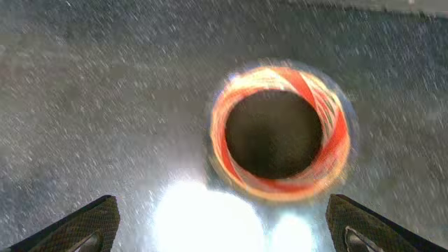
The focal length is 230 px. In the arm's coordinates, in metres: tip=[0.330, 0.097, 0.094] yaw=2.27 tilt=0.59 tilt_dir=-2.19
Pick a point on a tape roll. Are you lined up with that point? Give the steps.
Tape roll: pixel (280, 188)
Where the gripper would land: (235, 182)
Gap right in the picture ≈ 0.027 m
Gap up in the picture ≈ -0.003 m
Picture right, in the arm's axes = (cos(yaw), sin(yaw)) = (cos(2.27), sin(2.27)) = (-0.644, 0.765)
Picture up, in the arm's axes = (-sin(yaw), cos(yaw)) = (-0.765, -0.644)
Move = gap right × picture right + gap up × picture up = 0.027 × (-0.644, 0.765) + (-0.003) × (-0.765, -0.644) = (-0.015, 0.023) m
New position = tip + move = (0.330, 0.097) + (-0.015, 0.023) = (0.315, 0.120) m
Length of the move = √((-0.015)² + 0.023²) = 0.027 m
Lined up (within 0.02 m)? 0.027 ≥ 0.02, so no
